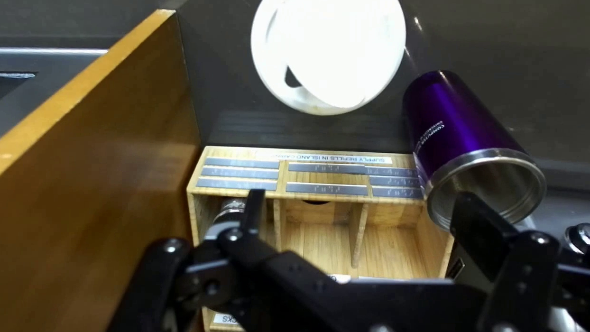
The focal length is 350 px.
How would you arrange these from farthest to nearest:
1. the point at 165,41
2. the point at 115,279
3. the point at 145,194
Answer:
the point at 165,41 > the point at 145,194 > the point at 115,279

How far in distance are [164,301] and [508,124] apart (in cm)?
42.4

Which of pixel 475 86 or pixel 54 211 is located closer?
pixel 54 211

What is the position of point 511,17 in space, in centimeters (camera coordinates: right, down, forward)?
(20.2, -13.8, 32.5)

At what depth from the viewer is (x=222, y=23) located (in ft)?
1.147

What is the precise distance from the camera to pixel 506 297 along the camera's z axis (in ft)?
0.269

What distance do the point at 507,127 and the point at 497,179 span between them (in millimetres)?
153

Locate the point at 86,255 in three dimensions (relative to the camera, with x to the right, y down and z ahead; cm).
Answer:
(-13.1, 5.7, 21.9)

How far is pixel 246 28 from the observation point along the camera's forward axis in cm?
35.1

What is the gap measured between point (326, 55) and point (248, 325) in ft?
0.406

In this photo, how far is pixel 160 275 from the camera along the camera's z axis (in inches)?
3.72

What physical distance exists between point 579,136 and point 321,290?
1.489 ft

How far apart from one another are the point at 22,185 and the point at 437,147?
26.7cm

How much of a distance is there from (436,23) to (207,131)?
0.281 meters

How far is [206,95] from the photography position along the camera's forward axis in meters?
0.404

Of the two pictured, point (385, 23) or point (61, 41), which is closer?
point (385, 23)

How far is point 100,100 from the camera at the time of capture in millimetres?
224

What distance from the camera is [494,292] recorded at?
8.3 centimetres

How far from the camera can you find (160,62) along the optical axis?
1.025 ft

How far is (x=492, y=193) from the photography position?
0.286m

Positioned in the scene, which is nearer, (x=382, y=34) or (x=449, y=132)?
(x=382, y=34)

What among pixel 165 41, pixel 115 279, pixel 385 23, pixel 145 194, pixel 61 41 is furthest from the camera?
pixel 61 41

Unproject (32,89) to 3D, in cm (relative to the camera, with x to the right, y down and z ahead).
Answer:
(-22.0, -6.4, 29.4)
